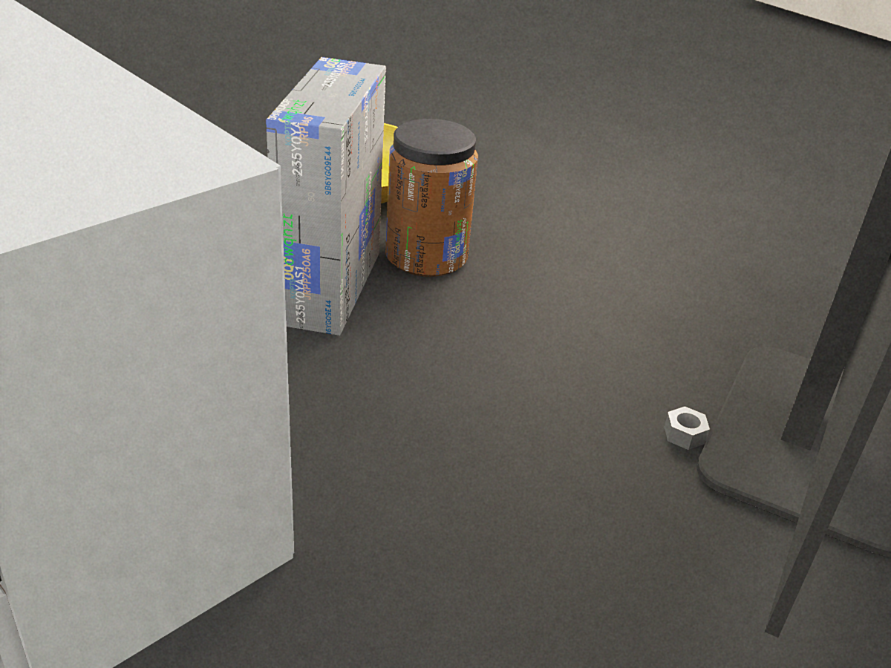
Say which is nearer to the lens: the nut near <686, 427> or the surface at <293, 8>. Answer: the nut near <686, 427>
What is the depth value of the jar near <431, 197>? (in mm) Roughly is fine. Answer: approximately 917 millimetres
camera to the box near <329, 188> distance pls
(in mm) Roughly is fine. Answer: approximately 793 millimetres
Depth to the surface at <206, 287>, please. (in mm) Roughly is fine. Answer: approximately 489 millimetres
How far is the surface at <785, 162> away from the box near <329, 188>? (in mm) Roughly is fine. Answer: approximately 759 millimetres
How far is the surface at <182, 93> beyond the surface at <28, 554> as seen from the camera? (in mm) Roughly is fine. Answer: approximately 837 millimetres
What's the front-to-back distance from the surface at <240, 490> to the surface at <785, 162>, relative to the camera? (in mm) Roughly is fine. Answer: approximately 696 millimetres
